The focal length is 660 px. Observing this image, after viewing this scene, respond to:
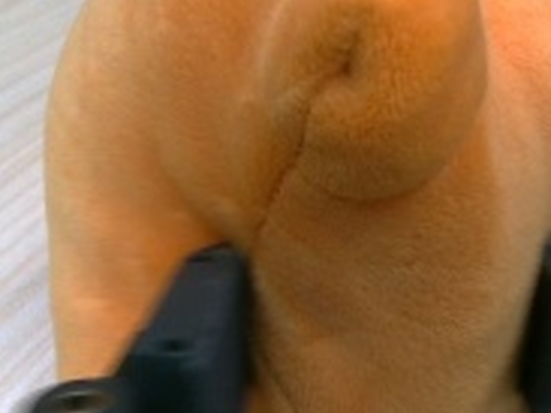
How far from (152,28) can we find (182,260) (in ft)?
0.109

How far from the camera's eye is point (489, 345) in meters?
0.085

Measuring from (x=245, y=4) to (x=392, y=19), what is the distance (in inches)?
0.77

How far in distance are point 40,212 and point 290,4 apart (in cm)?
14.8

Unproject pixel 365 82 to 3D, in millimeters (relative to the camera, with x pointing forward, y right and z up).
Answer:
(76, 10, 14)

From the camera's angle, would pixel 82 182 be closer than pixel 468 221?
No

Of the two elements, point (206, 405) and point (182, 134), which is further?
point (182, 134)

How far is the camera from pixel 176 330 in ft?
0.243

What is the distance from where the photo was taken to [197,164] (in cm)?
9.2

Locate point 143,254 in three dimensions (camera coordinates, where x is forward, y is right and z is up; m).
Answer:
(0.101, -0.020, -0.008)

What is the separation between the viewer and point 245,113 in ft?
0.278

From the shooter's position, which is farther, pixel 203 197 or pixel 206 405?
pixel 203 197

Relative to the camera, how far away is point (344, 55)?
77 millimetres

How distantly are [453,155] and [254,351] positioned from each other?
0.039 m

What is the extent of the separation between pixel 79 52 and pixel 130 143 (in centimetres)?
1.6

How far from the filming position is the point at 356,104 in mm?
77

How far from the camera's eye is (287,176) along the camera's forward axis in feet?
0.282

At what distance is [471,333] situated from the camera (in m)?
0.084

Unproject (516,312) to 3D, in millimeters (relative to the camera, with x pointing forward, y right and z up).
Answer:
(85, 32, -14)

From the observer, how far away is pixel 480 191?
0.261 ft

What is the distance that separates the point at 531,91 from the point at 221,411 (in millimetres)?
56
